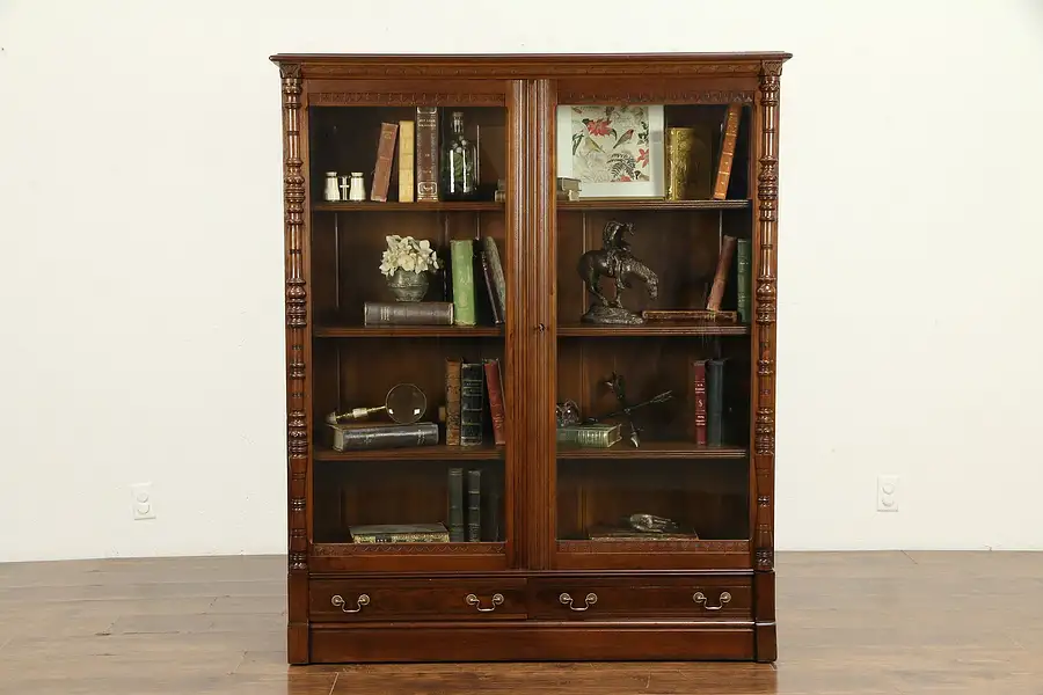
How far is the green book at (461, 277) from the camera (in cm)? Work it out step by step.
Endpoints: (461, 239), (465, 326)
Actual size ≈ 23.3 cm
Size in the image = √((465 - 461)² + (326 - 239)²) = 87 px
Focal length ≈ 1130 px
Distance = focal length · actual size / size in the image = 1130 · 23.3 / 87 = 302.6 cm
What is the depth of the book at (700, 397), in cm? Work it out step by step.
Endpoints: (699, 360), (701, 446)
Actual size ≈ 23.6 cm
Size in the image = √((701 - 699)² + (446 - 360)²) = 86 px
Distance = focal length · actual size / size in the image = 1130 · 23.6 / 86 = 310.1 cm
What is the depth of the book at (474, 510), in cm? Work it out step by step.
Endpoints: (473, 469), (473, 542)
Actual size ≈ 19.7 cm
Size in the image = 542 - 469 = 73 px
Distance = focal length · actual size / size in the image = 1130 · 19.7 / 73 = 304.9 cm
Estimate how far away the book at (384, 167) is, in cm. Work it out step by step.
Endpoints: (390, 123), (378, 202)
Actual size ≈ 21.1 cm
Size in the image = √((390 - 378)² + (202 - 123)²) = 80 px
Distance = focal length · actual size / size in the image = 1130 · 21.1 / 80 = 298.0 cm
